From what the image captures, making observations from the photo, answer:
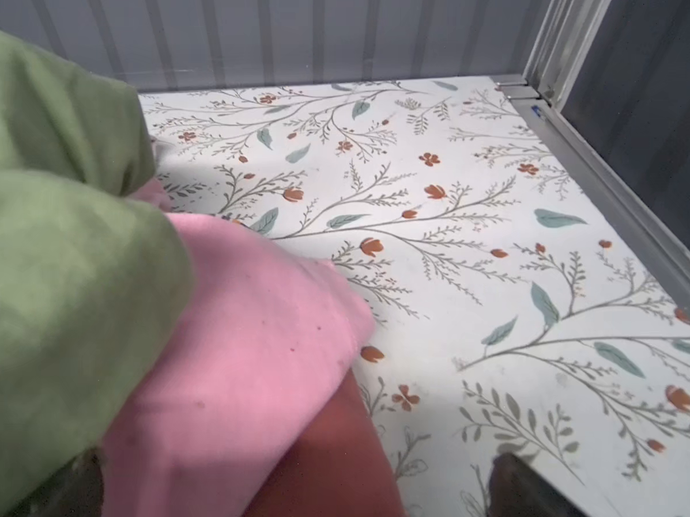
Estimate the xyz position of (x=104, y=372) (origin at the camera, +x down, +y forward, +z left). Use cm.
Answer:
(2.3, 7.9, 5.3)

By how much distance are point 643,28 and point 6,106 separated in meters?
0.467

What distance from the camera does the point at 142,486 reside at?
114 mm

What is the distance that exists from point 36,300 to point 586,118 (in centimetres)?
50.7

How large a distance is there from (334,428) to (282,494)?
0.028 meters

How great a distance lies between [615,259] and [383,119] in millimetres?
207

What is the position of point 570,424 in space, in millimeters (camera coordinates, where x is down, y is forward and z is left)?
(71, 194, -102)

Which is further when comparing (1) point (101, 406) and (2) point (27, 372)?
(1) point (101, 406)

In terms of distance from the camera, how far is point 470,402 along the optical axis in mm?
197

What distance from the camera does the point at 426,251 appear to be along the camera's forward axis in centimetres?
26.0

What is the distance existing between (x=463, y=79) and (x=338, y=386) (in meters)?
0.371

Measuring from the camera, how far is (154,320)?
0.092m

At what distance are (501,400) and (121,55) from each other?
1.529 feet

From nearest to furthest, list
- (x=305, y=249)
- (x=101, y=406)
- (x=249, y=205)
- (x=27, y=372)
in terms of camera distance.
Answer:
(x=27, y=372)
(x=101, y=406)
(x=305, y=249)
(x=249, y=205)

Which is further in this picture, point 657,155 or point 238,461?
point 657,155

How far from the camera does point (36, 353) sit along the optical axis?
0.062 metres

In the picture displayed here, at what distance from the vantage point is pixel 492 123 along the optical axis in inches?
14.44

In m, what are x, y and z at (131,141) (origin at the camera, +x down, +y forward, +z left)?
(-0.041, 0.137, 0.081)

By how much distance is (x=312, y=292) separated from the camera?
174 mm

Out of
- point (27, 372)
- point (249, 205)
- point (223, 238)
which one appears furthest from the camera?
point (249, 205)

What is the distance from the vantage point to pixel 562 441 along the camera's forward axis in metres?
0.189

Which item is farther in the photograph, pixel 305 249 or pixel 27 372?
pixel 305 249

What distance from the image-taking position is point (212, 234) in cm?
15.8
